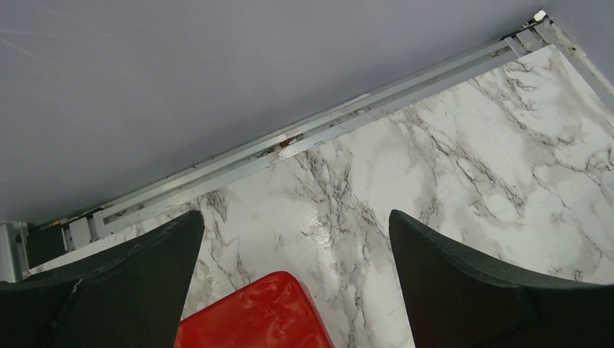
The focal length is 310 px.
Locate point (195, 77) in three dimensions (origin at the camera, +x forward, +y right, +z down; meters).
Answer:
(0.278, -0.101, -0.089)

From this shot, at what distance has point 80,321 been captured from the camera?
68 millimetres

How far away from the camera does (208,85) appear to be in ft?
0.965

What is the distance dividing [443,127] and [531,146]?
0.104m

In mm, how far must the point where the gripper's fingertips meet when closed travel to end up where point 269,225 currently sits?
207

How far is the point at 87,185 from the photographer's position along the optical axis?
35.9 centimetres

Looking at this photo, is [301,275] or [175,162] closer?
[301,275]

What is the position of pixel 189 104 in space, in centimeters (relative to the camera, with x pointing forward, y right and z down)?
(30.7, -11.8, -7.2)

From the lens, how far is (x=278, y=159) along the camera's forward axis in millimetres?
382

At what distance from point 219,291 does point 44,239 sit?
229 millimetres

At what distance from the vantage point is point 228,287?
0.332m

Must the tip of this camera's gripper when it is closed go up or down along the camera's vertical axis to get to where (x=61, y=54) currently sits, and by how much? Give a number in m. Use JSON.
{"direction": "up", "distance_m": 0.102}

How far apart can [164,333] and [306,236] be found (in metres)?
0.241

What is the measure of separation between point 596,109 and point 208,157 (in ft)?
1.599

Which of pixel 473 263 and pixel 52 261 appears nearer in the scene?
pixel 473 263

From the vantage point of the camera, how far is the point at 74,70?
0.731 feet

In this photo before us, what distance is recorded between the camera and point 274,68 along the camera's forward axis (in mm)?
312

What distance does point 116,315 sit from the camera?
81 millimetres

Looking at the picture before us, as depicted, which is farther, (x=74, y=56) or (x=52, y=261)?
(x=52, y=261)

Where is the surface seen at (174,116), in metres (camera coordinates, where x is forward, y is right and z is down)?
(0.312, -0.136, -0.061)

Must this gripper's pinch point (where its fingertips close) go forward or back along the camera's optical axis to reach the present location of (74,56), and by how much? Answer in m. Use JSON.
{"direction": "forward", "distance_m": 0.064}

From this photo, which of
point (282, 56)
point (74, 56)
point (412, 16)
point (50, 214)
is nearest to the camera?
point (74, 56)

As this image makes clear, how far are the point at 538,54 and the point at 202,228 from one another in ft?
1.533

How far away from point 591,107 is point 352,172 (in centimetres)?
30.5

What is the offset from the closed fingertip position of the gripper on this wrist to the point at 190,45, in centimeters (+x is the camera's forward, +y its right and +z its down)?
(9.7, -8.7, -12.3)

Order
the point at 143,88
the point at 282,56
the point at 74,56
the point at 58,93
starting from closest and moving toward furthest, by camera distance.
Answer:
1. the point at 74,56
2. the point at 58,93
3. the point at 143,88
4. the point at 282,56

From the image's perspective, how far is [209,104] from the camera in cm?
32.0
